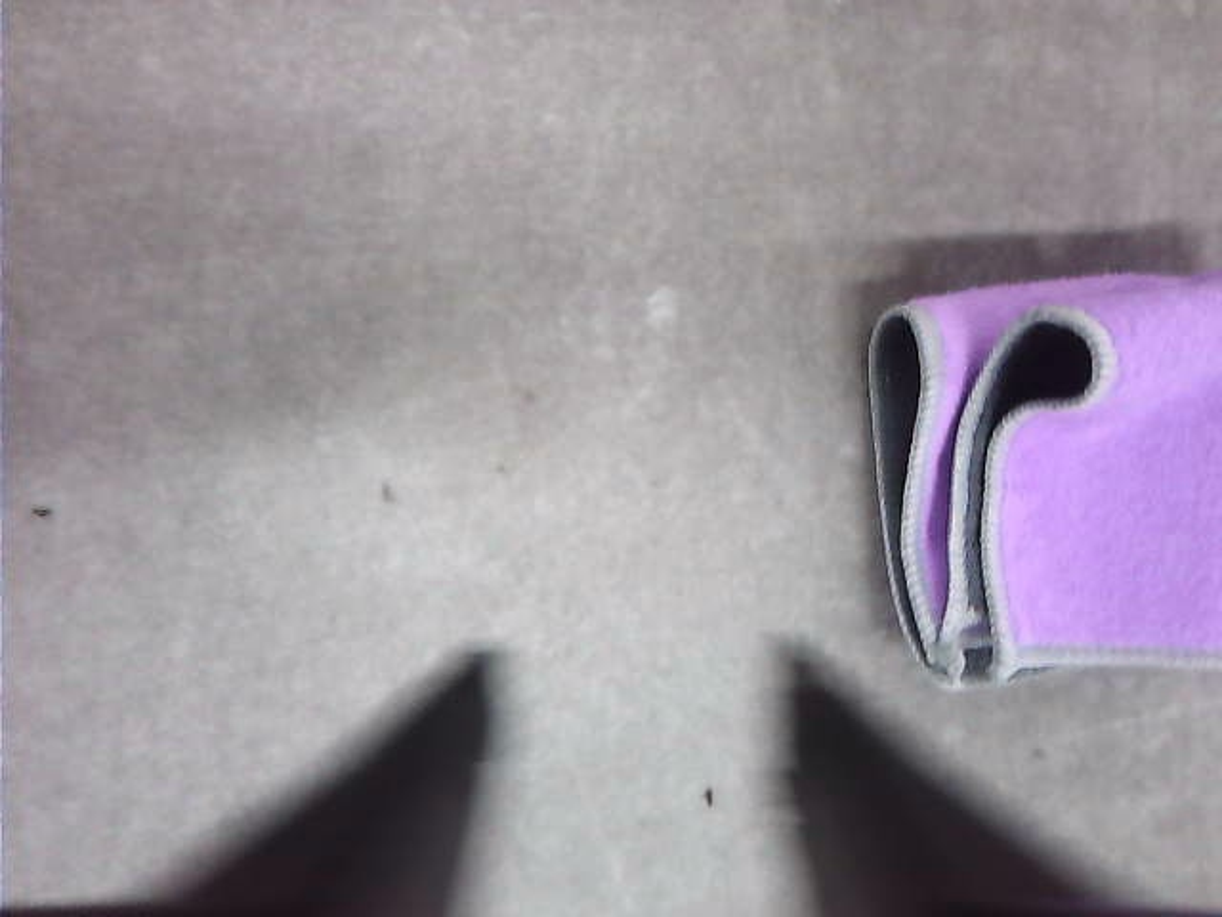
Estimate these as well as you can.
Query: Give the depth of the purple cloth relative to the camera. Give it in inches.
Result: Roughly 10.2in.
